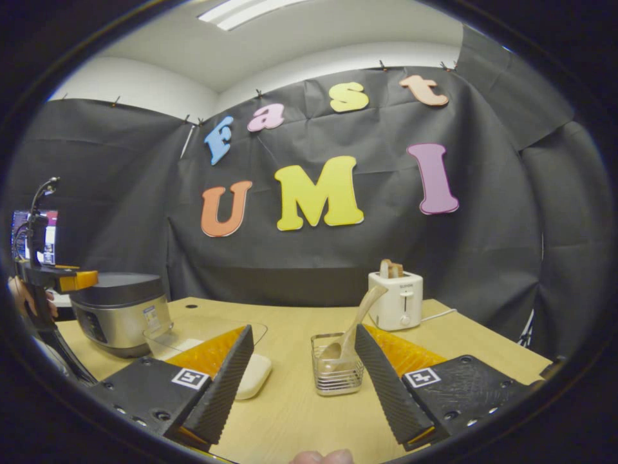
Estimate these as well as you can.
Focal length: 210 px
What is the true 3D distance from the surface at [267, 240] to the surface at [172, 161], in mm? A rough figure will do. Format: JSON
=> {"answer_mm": 1099}
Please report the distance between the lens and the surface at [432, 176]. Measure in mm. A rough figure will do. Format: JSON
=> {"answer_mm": 665}
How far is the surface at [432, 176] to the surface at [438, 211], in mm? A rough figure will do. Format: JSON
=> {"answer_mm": 147}
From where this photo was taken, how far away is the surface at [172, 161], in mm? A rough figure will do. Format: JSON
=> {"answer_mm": 1241}
